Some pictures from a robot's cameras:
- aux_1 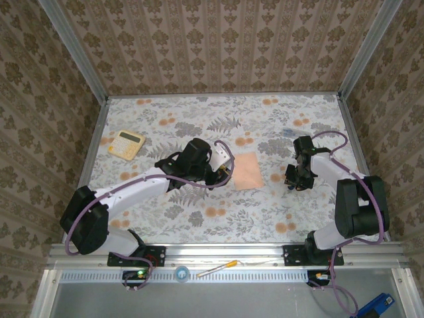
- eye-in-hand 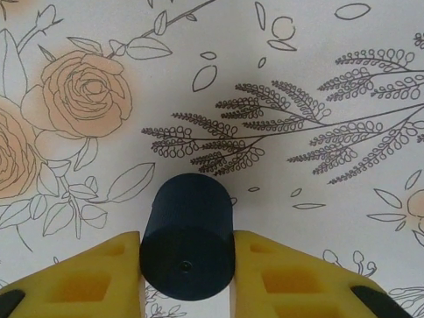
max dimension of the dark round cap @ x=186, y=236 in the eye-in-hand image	3.4 cm.
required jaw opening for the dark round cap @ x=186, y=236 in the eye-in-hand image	2.2 cm.
